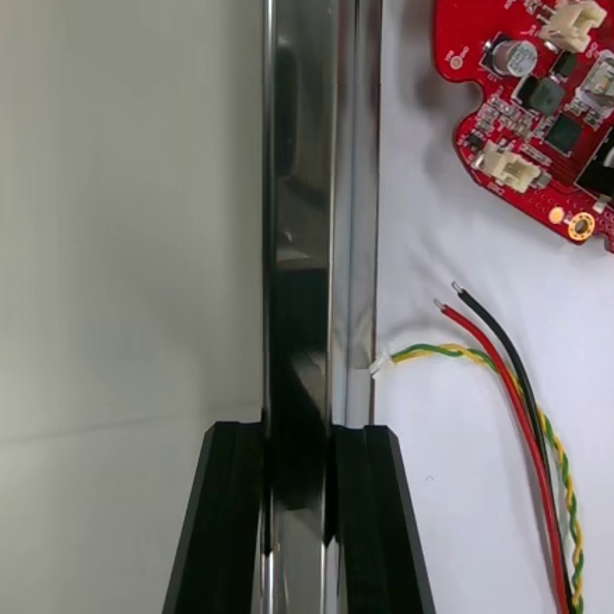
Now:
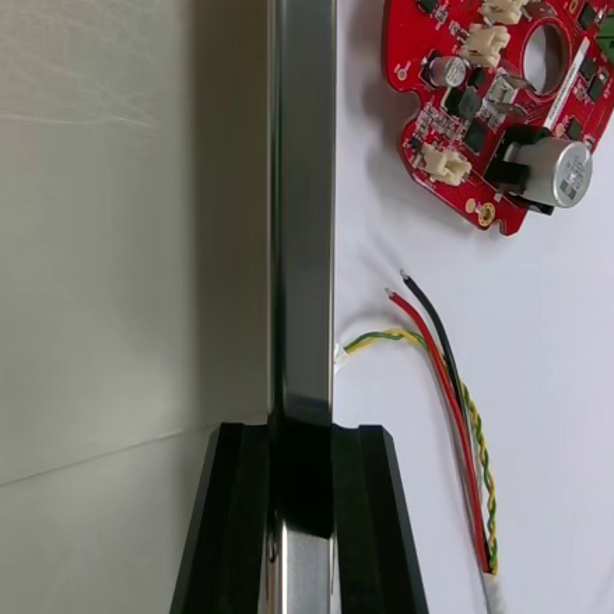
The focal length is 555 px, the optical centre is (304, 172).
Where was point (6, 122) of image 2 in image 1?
out of view
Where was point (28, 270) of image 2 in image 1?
out of view
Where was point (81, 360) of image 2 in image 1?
out of view
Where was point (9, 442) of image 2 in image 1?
out of view
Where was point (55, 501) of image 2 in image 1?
out of view
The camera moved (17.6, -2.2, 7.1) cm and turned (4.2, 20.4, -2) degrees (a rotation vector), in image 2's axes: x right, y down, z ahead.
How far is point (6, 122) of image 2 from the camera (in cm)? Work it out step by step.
Match in image 1: out of view, so can't triangulate
Depth by eye ~ 10.3 cm
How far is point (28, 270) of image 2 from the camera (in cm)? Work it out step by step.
Match in image 1: out of view, so can't triangulate
Depth by eye ~ 10.7 cm
